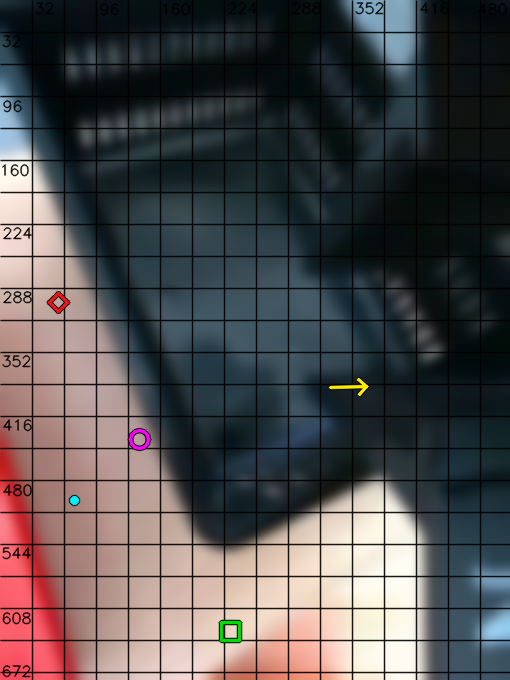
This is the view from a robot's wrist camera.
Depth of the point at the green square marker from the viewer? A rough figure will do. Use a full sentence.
The point at the green square marker sits 13cm from the camera.

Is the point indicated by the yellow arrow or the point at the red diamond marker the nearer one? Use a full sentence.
Of the point indicated by the yellow arrow and the point at the red diamond marker, the one in front from the camera's view is the point indicated by the yellow arrow.

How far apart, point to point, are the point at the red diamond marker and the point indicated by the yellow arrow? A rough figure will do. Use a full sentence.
Going straight from the point at the red diamond marker to the point indicated by the yellow arrow covers 12cm.

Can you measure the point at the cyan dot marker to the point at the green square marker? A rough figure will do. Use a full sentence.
Measured in 3D, the distance from the point at the cyan dot marker to the point at the green square marker is 6cm.

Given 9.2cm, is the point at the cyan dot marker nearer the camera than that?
no

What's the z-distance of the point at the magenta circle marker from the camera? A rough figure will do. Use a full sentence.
The range from the camera to the point at the magenta circle marker is 15cm.

